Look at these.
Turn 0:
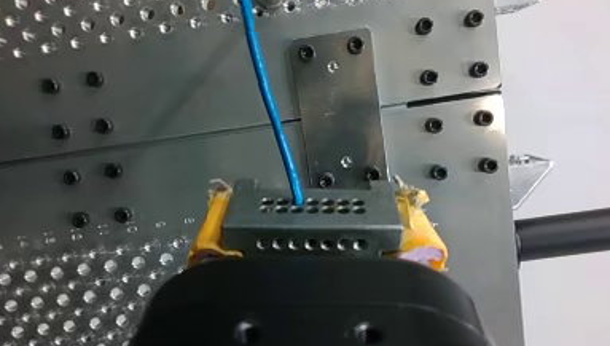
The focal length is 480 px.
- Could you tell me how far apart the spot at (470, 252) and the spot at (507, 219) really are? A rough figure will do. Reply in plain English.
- I'd say 3 centimetres.
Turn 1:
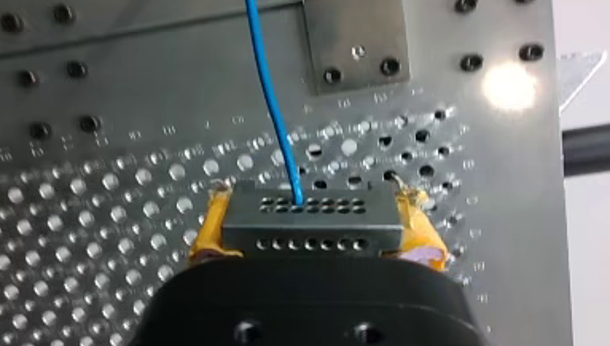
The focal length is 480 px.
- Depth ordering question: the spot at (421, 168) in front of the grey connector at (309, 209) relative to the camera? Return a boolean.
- False
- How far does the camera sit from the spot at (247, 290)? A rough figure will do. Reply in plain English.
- About 8 centimetres from the camera.
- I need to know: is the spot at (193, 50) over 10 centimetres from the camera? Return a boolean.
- True
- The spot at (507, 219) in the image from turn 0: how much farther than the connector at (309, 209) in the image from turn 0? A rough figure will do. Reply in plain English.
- Around 18 centimetres, I think.
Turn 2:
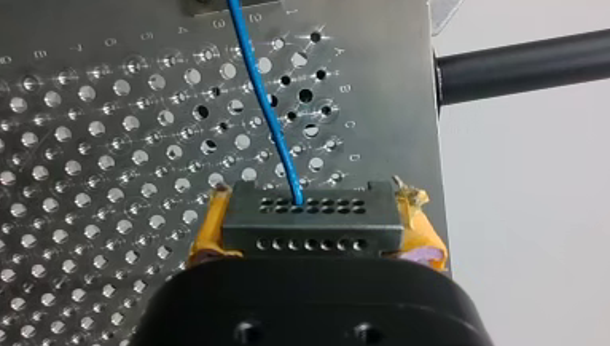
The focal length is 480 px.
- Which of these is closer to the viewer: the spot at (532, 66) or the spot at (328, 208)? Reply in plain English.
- Pretty sure it's the spot at (328, 208).
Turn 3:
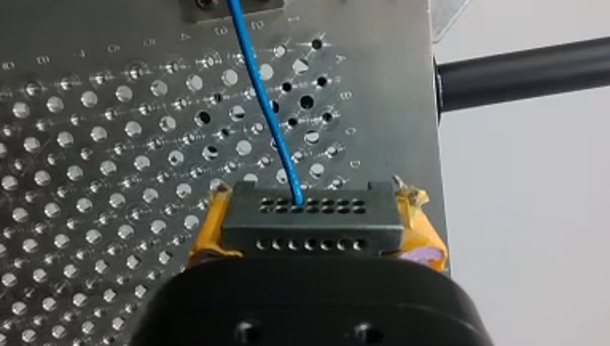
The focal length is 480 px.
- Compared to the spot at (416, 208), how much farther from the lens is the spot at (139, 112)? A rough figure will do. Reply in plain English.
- Something like 14 centimetres.
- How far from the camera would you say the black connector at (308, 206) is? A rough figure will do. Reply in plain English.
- Looks like 13 centimetres.
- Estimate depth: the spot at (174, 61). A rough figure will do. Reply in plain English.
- About 27 centimetres from the camera.
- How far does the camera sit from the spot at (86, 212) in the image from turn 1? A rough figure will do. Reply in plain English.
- Roughly 29 centimetres from the viewpoint.
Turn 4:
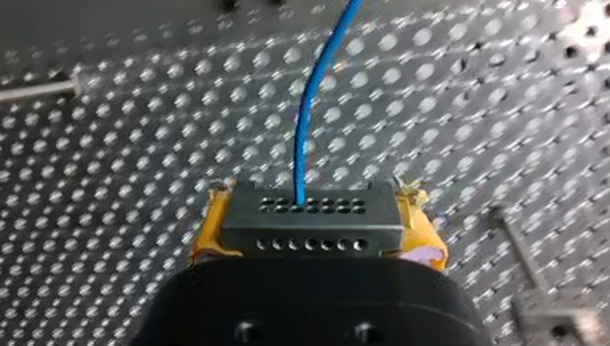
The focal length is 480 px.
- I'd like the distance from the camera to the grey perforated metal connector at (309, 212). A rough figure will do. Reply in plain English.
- Close to 13 centimetres.
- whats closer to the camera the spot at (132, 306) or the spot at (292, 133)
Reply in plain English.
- Going with the spot at (292, 133).
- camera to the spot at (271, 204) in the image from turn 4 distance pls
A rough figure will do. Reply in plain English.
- Depth: 13 centimetres.
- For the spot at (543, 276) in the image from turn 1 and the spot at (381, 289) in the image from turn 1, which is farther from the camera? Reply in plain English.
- The spot at (543, 276) in the image from turn 1, by depth.
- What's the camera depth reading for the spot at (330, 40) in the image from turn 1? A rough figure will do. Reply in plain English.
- Around 25 centimetres.
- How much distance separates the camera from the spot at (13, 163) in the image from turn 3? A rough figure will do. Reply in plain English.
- The depth is 28 centimetres.
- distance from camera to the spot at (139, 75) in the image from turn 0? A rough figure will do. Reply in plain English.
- It's roughly 31 centimetres from the lens.
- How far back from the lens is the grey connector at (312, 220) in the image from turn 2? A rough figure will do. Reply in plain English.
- Somewhere near 12 centimetres.
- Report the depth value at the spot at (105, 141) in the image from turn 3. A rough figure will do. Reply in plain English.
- It's 28 centimetres away.
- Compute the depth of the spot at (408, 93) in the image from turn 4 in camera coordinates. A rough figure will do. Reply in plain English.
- Looks like 29 centimetres.
